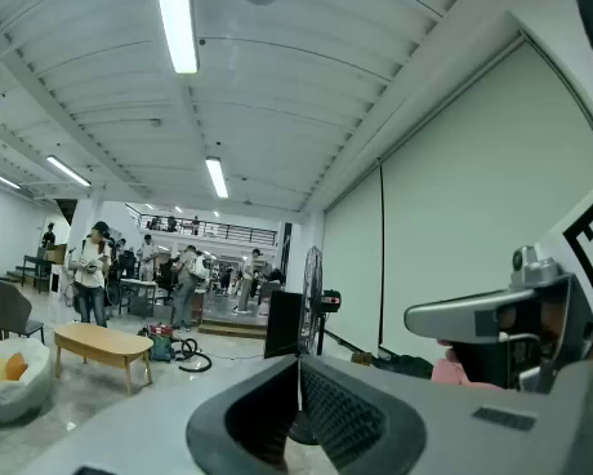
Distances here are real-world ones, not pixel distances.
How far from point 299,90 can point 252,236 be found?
463.5 cm

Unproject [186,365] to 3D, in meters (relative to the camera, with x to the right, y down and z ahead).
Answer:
(-1.375, 1.558, 1.906)

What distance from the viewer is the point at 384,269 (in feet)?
6.01

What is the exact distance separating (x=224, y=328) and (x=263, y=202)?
2.91m

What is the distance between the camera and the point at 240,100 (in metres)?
1.84

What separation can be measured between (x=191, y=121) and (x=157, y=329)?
2.54 metres

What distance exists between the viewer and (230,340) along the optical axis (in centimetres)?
320.6

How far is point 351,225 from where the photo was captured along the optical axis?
2655mm

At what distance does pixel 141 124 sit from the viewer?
6.749 ft

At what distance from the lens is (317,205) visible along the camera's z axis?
3627 millimetres

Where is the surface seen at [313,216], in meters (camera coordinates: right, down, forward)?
(0.338, -0.418, 3.777)

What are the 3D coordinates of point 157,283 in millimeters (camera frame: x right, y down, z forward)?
(-3601, 1123, 4326)

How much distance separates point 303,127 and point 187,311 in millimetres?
3870

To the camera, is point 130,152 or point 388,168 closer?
point 388,168

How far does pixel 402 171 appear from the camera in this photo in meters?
1.74

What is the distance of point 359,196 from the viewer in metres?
2.54

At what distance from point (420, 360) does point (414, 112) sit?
6.535 ft

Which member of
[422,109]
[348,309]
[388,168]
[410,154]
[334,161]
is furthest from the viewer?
[334,161]

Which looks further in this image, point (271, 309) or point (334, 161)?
point (334, 161)

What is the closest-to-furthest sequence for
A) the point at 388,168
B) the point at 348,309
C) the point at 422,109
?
the point at 422,109 → the point at 388,168 → the point at 348,309

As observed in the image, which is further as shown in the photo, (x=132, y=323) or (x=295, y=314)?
(x=132, y=323)

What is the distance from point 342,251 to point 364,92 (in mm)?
2014

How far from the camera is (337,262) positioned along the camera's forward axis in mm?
2923
